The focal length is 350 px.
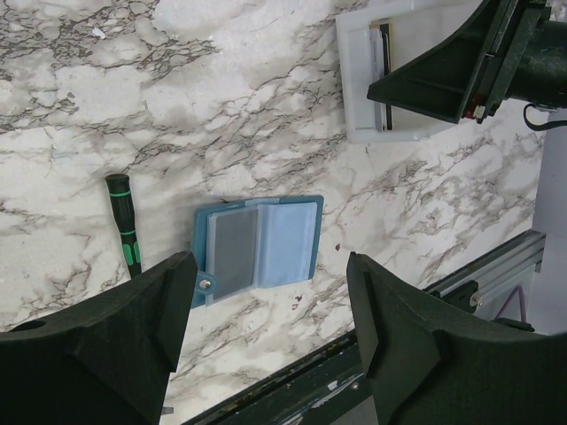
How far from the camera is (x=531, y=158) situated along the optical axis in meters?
0.597

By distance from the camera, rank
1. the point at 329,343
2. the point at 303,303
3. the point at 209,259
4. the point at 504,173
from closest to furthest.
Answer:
1. the point at 209,259
2. the point at 303,303
3. the point at 329,343
4. the point at 504,173

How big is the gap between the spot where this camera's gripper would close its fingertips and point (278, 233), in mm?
220

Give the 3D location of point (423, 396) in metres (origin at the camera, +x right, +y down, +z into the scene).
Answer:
(0.029, 0.038, 0.073)

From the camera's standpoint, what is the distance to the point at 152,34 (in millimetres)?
270

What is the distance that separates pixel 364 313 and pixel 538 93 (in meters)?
0.245

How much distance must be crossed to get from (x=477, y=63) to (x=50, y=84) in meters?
0.310

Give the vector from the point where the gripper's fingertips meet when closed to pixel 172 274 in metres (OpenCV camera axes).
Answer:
(-0.033, 0.001, -0.029)

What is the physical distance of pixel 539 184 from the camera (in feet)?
2.109

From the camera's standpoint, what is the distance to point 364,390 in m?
0.548

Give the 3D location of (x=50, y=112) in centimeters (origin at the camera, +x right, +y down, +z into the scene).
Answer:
(-17.4, -7.7, 25.3)

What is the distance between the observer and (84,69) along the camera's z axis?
25.5cm

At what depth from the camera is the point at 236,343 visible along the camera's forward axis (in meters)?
0.402

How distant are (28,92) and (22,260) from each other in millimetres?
129

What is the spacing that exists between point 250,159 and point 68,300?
20.5 cm

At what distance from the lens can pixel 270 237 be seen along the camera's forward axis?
0.365 metres

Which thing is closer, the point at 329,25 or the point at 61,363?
the point at 61,363

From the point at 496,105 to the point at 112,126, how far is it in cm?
29.8

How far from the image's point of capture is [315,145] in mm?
374

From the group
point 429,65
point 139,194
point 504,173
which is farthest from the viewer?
point 504,173

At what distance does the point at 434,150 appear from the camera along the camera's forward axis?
0.468 m

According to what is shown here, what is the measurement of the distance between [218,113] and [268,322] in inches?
9.68

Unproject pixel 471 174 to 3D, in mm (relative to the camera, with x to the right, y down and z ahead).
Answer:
(283, -64, 526)

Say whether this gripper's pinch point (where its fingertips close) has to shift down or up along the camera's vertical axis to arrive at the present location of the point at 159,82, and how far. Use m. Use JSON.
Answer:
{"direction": "up", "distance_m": 0.129}

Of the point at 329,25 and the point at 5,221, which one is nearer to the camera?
the point at 5,221

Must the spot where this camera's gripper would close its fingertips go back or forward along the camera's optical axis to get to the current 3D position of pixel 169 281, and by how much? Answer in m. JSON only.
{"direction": "back", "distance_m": 0.032}
